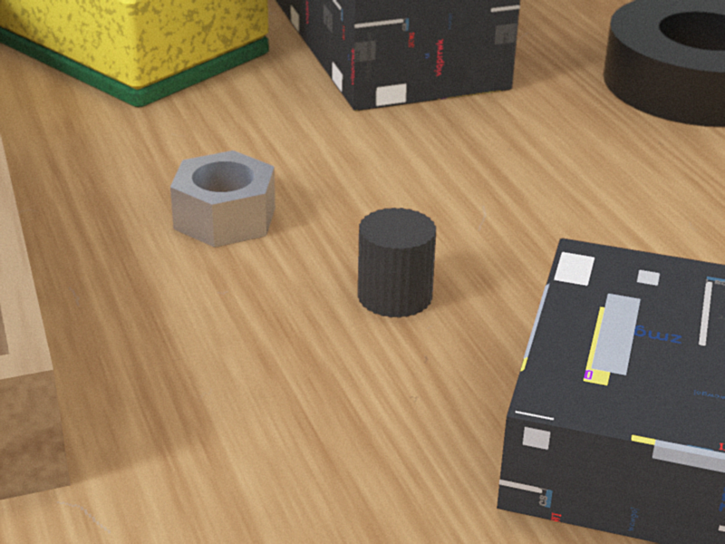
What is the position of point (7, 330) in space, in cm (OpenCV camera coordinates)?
(-7.2, 1.2, 26.0)

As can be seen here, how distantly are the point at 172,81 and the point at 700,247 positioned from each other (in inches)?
6.92

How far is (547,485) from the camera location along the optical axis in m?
0.256

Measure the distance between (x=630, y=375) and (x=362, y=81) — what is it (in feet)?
0.574

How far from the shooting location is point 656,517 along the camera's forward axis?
0.827ft

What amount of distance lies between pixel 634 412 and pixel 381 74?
0.609ft

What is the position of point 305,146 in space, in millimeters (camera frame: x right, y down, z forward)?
(-17, -38, 391)

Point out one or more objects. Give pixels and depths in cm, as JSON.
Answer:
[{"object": "cap", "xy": [396, 262], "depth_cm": 30.9}]

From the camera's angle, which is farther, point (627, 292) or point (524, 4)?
point (524, 4)

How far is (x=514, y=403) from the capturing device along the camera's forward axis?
0.824ft

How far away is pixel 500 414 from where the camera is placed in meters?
0.289

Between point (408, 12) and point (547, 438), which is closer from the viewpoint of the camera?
point (547, 438)

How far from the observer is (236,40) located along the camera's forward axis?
0.430 metres

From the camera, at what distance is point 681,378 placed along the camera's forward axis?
25.9 cm

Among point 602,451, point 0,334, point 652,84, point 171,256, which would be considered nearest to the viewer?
point 602,451

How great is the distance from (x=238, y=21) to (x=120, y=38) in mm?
46

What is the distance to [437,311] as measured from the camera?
1.053 feet

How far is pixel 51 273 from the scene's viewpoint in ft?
1.089
